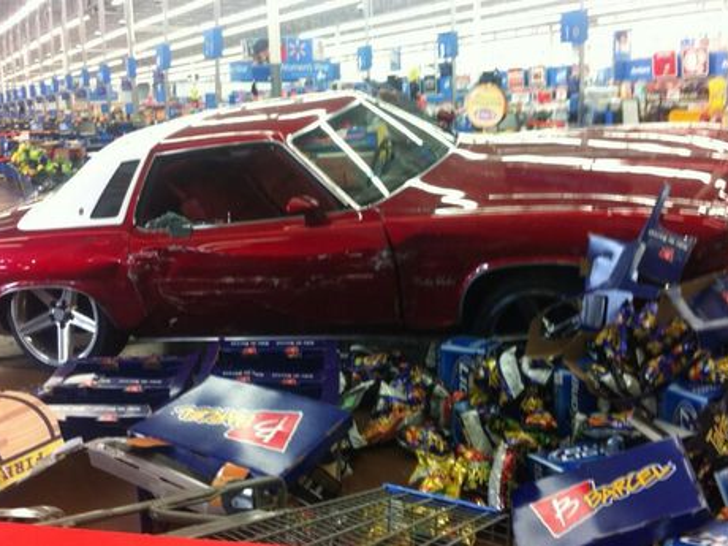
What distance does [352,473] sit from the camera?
11.4ft

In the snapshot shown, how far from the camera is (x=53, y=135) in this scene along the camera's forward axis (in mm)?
17294

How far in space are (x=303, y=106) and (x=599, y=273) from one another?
2.09 metres

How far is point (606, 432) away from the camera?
2.94 metres

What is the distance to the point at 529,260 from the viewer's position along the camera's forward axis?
3678mm

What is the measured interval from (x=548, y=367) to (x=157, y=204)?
2.28 meters

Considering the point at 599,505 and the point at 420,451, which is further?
the point at 420,451

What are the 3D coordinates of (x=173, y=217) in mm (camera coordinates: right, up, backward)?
(-980, 285, -4327)

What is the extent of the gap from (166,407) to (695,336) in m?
1.94

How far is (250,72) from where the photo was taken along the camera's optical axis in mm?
10156

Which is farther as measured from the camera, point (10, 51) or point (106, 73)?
point (10, 51)

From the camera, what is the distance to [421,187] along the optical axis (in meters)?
4.14

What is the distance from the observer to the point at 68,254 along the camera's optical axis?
4.54 meters

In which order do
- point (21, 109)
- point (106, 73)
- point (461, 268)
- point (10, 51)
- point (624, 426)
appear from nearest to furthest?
point (624, 426) → point (461, 268) → point (106, 73) → point (21, 109) → point (10, 51)

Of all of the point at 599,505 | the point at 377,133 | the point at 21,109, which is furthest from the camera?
the point at 21,109

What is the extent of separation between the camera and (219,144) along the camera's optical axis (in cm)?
435

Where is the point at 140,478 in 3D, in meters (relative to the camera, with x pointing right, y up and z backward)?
(-0.66, -0.60, -2.48)

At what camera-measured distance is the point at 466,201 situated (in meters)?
3.92

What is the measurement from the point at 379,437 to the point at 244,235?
49.2 inches

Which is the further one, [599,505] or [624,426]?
[624,426]

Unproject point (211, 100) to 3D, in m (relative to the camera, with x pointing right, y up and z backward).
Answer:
(-2.75, 3.11, -15.17)

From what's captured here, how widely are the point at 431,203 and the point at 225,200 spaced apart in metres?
1.12

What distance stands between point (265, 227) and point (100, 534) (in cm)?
282
